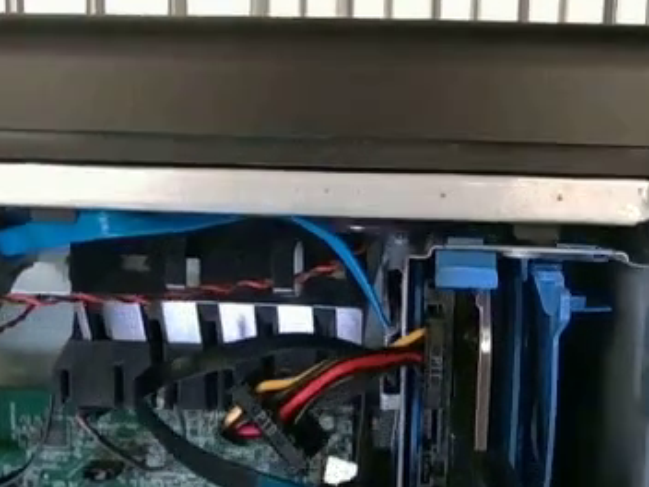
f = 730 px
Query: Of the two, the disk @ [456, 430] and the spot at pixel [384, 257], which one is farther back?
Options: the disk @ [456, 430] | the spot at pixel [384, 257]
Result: the spot at pixel [384, 257]
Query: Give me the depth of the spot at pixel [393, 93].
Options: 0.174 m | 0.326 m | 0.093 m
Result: 0.174 m
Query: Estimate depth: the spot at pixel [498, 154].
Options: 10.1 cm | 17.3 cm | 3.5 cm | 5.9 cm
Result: 17.3 cm
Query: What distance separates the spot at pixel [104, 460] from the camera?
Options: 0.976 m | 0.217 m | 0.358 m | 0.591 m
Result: 0.358 m
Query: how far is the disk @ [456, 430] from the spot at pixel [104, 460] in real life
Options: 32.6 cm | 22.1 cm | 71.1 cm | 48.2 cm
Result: 22.1 cm
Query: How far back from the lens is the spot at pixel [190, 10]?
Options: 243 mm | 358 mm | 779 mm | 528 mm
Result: 358 mm
